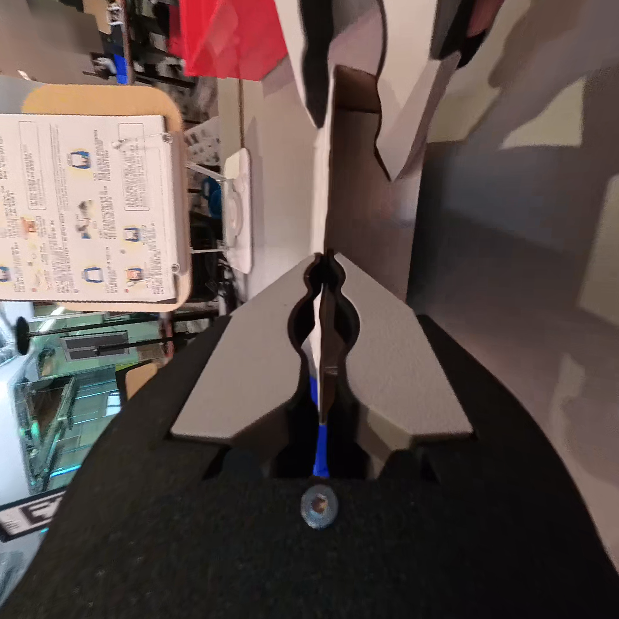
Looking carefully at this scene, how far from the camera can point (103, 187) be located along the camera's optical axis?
1.605ft

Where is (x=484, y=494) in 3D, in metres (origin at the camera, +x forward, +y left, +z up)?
(0.055, -0.031, -0.032)

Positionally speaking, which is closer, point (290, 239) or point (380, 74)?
point (380, 74)

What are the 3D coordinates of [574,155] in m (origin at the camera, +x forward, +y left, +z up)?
(0.137, -0.127, 0.074)

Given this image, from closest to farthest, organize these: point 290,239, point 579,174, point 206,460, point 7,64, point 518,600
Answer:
point 518,600, point 206,460, point 579,174, point 290,239, point 7,64

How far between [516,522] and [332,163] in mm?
150

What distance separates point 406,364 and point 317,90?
145mm

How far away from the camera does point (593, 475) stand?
0.497 ft

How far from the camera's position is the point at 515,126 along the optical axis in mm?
157

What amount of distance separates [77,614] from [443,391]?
0.230 ft

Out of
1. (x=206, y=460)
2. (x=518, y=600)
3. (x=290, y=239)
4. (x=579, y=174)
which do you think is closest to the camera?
(x=518, y=600)

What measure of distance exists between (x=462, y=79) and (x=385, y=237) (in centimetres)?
11.6

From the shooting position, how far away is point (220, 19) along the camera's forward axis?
28.3 cm

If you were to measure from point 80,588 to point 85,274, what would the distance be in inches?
23.24

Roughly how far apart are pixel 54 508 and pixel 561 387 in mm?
1306

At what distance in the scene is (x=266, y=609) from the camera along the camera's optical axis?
1.70 inches

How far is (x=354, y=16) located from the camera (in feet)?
0.446

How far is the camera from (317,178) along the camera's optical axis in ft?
0.555

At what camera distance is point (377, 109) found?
14.8 cm

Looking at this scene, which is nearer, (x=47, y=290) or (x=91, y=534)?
(x=91, y=534)

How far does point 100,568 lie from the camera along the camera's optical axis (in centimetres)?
4.8

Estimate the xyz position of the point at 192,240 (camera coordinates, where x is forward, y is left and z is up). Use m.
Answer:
(1.832, 0.672, 0.412)

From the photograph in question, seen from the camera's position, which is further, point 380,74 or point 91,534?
point 380,74
